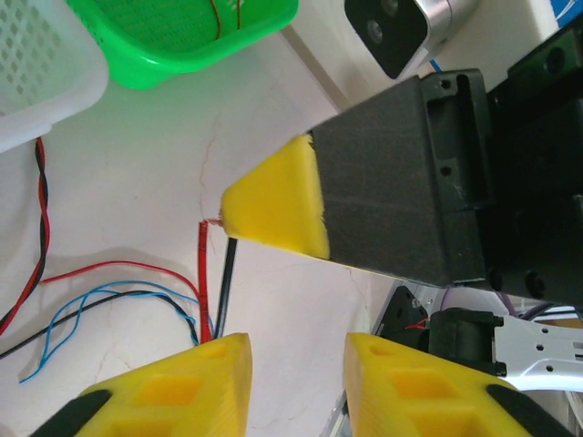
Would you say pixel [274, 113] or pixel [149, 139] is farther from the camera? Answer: pixel [274, 113]
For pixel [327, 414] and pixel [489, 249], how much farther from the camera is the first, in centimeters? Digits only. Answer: 29.0
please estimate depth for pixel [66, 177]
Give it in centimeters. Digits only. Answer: 30.5
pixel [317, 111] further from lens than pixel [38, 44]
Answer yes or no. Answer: Yes
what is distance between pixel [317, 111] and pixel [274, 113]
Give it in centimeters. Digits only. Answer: 8.5
